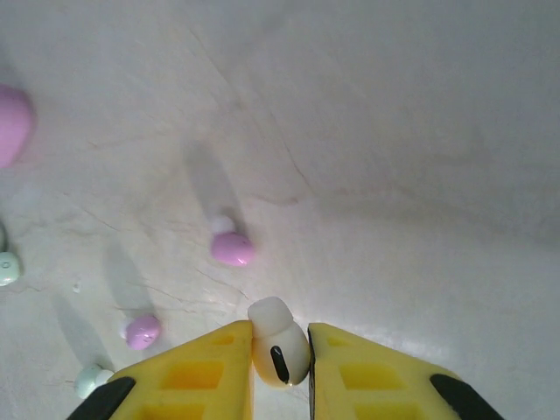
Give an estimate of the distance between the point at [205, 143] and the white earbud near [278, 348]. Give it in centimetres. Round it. about 12 cm
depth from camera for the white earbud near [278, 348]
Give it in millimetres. about 83 mm
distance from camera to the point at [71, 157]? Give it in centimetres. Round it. about 21 cm
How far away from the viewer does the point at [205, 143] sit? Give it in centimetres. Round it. about 18 cm
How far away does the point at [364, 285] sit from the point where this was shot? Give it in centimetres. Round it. about 16 cm
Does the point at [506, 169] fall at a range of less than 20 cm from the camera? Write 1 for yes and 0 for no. 1
